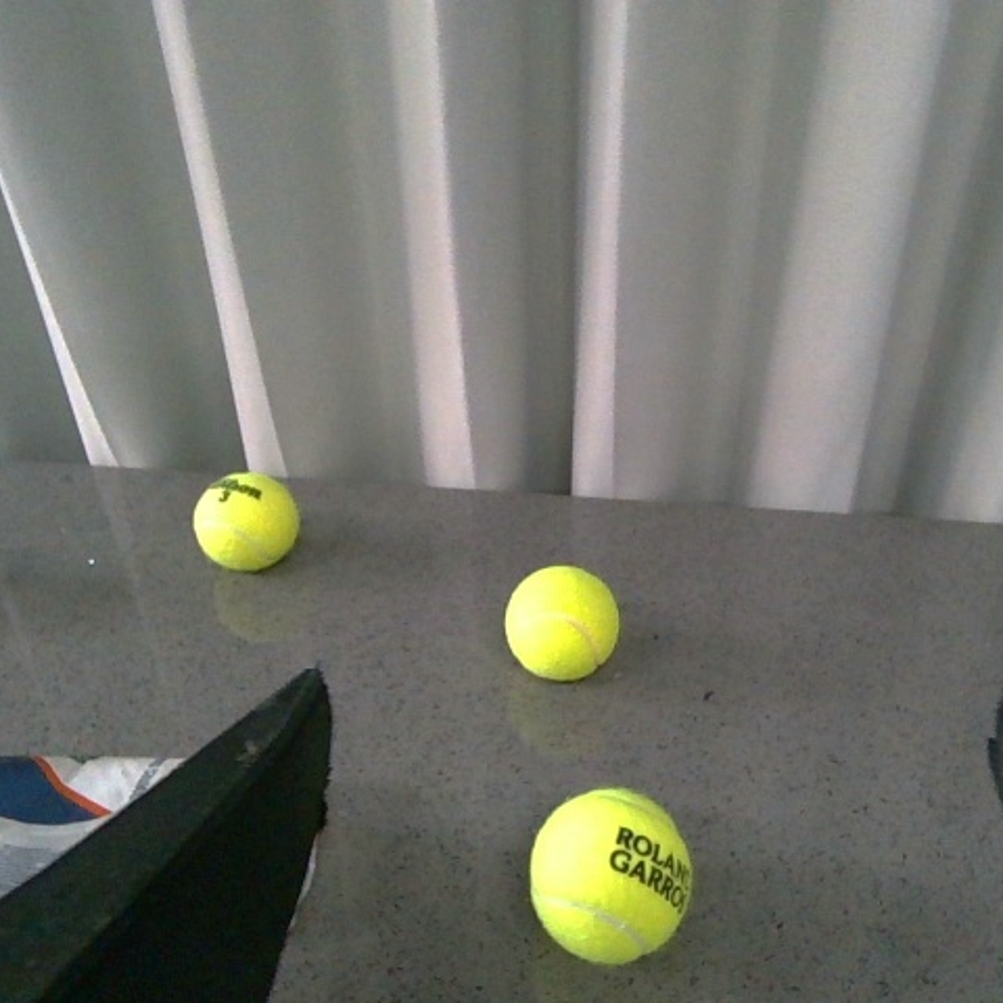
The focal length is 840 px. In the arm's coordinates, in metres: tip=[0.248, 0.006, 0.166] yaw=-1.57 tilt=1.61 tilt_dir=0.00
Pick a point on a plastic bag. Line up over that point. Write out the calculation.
Plastic bag: at (17, 826)
Spot straight below the gripper: below the image
Gap right in the image ≈ -0.249 m
Gap up in the image ≈ 0.167 m
Image right, in the arm's axes = (cos(yaw), sin(yaw)) = (cos(-1.57), sin(-1.57)) = (0.001, -1.000)
Image up, in the arm's axes = (-sin(yaw), cos(yaw)) = (1.000, 0.001)
Move = gap right × image right + gap up × image up = -0.249 × (0.001, -1.000) + 0.167 × (1.000, 0.001) = (0.167, 0.249) m
Target = tip + move = (0.248, 0.006) + (0.167, 0.249) = (0.415, 0.255) m
Distance to move = √(0.167² + 0.249²) = 0.300 m
Lined up before the move (within 0.02 m)? 0.300 ≥ 0.02, so no
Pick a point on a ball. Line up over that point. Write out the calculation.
Ball: at (613, 874)
Spot straight below the gripper: below the image
Gap right in the image ≈ 0.001 m
Gap up in the image ≈ 0.145 m
Image right, in the arm's axes = (cos(yaw), sin(yaw)) = (cos(-1.57), sin(-1.57)) = (0.001, -1.000)
Image up, in the arm's axes = (-sin(yaw), cos(yaw)) = (1.000, 0.001)
Move = gap right × image right + gap up × image up = 0.001 × (0.001, -1.000) + 0.145 × (1.000, 0.001) = (0.145, -0.001) m
Target = tip + move = (0.248, 0.006) + (0.145, -0.001) = (0.393, 0.005) m
Distance to move = √(0.145² + (-0.001)²) = 0.145 m
Lined up before the move (within 0.02 m)? 0.145 ≥ 0.02, so no
